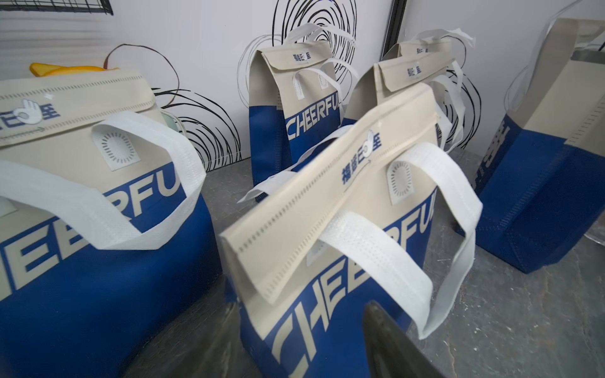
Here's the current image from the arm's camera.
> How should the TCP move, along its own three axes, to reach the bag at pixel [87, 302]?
174 millimetres left, 65 millimetres down, 53 millimetres forward
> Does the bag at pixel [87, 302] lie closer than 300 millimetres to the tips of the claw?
Yes
